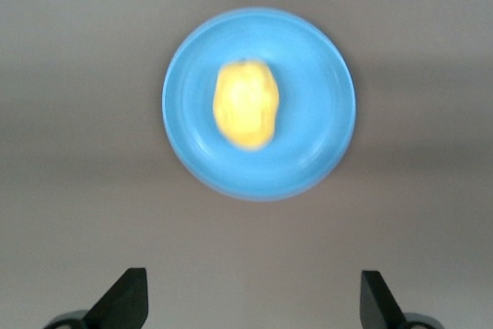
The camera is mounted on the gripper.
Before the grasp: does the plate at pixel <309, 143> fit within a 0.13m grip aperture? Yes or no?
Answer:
No.
